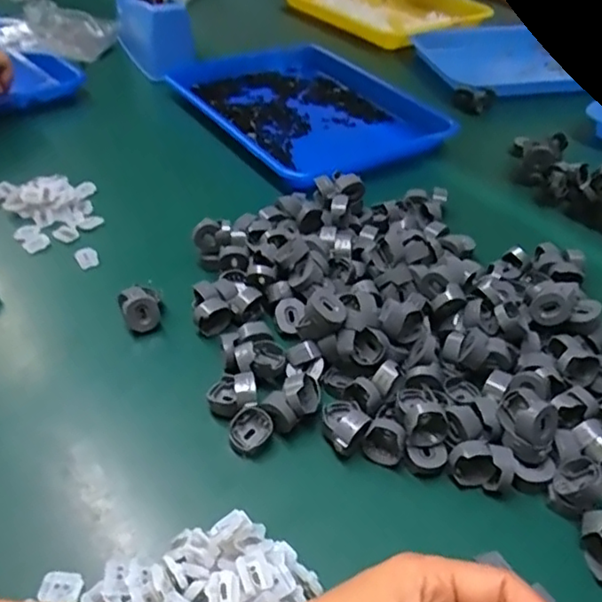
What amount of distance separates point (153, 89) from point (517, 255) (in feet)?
1.780

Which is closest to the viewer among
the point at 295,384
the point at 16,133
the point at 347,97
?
the point at 295,384

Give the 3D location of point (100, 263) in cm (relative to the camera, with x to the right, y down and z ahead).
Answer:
(-17.9, -3.4, 54.6)

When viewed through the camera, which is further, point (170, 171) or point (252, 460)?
point (170, 171)

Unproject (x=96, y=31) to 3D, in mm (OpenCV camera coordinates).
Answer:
(-302, -397, 900)

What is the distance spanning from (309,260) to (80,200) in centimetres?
26.1

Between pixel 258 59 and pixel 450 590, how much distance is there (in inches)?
30.12

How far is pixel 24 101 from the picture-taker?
2.396 feet

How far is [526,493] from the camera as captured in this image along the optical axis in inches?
14.93

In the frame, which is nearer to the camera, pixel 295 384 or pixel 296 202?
pixel 295 384

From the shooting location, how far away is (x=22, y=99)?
72.7 centimetres

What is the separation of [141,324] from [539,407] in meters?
0.291

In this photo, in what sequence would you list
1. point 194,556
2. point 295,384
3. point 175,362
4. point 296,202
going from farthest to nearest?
point 296,202, point 175,362, point 295,384, point 194,556

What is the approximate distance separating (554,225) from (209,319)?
14.84 inches

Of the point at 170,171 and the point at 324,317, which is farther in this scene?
the point at 170,171

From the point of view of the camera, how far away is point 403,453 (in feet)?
1.275

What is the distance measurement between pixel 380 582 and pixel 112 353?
28.7 cm

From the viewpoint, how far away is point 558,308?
1.500 feet

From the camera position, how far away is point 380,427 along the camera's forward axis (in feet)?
1.280

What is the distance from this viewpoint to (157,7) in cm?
79.7

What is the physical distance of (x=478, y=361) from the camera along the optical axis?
0.433 m

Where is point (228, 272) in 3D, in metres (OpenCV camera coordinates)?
(-0.060, -0.024, 0.506)

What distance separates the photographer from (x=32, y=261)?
540 millimetres
